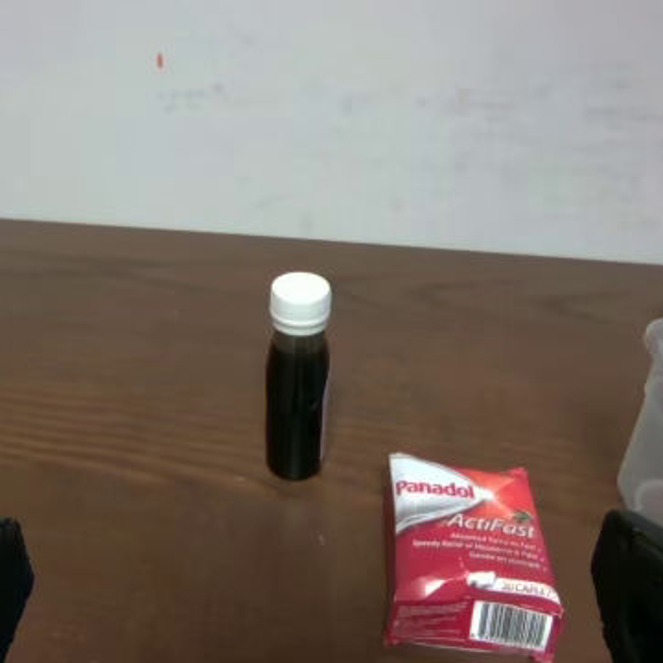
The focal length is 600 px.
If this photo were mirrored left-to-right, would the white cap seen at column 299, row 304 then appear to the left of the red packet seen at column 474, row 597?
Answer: no
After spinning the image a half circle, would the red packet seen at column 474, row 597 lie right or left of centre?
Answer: left
